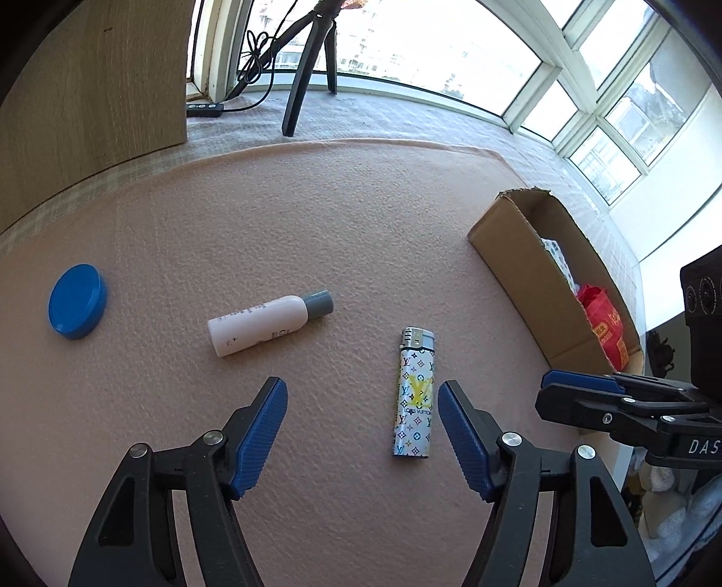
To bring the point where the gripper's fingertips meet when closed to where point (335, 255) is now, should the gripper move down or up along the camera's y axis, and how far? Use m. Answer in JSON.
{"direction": "up", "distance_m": 0.073}

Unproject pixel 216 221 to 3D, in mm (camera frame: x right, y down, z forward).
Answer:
(-106, -64, 176)

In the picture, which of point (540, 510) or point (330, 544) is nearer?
point (330, 544)

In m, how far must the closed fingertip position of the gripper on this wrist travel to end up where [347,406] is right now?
0.030

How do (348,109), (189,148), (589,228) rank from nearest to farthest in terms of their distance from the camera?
(189,148) < (348,109) < (589,228)

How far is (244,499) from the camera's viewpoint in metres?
0.107

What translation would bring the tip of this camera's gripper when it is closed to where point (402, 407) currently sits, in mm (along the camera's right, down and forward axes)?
(23, 22, 21)

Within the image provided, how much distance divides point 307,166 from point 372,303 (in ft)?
0.496

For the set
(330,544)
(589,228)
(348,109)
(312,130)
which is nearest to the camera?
(330,544)

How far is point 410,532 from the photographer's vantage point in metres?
0.123

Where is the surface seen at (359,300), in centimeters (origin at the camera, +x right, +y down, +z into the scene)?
(-0.2, -0.5, 18.6)

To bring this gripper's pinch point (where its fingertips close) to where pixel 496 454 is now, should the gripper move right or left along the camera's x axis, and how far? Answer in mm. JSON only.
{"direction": "right", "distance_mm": 40}

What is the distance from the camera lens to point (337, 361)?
6.34 inches

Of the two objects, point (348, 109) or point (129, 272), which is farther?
point (348, 109)

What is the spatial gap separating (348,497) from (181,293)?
0.503 ft

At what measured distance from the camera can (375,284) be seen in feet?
0.645

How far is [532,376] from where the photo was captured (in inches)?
8.25

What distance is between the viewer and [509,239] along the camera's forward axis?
0.221 meters

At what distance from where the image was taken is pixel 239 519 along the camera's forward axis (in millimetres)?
101

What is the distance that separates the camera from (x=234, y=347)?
0.432 feet

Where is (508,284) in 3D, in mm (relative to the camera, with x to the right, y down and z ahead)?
(139, -23, 239)

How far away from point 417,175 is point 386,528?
330 millimetres

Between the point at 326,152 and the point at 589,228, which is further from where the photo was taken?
the point at 589,228

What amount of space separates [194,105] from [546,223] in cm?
49.0

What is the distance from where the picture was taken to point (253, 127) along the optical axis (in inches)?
9.80

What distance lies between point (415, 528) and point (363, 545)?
0.110ft

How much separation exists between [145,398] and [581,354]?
32.0cm
